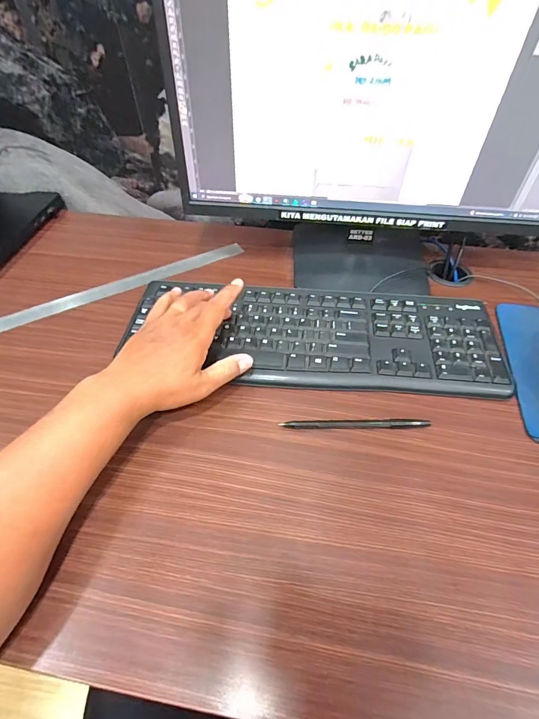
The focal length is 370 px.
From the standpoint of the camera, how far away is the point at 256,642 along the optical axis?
26.9 centimetres

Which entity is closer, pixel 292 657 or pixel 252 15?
pixel 292 657

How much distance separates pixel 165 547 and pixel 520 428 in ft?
1.178

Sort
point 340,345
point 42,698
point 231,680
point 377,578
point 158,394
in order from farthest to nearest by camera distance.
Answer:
point 42,698
point 340,345
point 158,394
point 377,578
point 231,680

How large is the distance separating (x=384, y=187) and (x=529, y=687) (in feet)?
1.597

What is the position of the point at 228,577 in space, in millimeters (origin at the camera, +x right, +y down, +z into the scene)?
(-33, 172, 296)

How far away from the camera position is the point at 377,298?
1.574ft

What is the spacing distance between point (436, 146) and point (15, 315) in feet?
1.843

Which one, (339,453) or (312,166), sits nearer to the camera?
(339,453)

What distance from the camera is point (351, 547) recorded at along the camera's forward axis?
0.309 meters

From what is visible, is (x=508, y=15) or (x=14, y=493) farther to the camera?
(x=508, y=15)

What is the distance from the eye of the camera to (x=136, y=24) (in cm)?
48.2

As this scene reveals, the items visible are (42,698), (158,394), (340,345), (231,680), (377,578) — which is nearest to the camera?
(231,680)

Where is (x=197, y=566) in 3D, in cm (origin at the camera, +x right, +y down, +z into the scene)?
(-5.8, 16.6, 30.1)

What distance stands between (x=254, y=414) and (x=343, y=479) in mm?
109

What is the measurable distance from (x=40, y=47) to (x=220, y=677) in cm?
75.0

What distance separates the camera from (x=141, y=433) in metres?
0.380

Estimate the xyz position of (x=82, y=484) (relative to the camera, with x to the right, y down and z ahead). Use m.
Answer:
(-0.149, 0.100, 0.300)

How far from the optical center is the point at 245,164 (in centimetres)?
46.5

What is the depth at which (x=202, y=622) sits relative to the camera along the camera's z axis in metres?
0.278

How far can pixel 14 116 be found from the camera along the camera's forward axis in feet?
1.938

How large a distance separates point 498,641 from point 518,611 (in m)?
0.029

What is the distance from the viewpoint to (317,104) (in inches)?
16.23
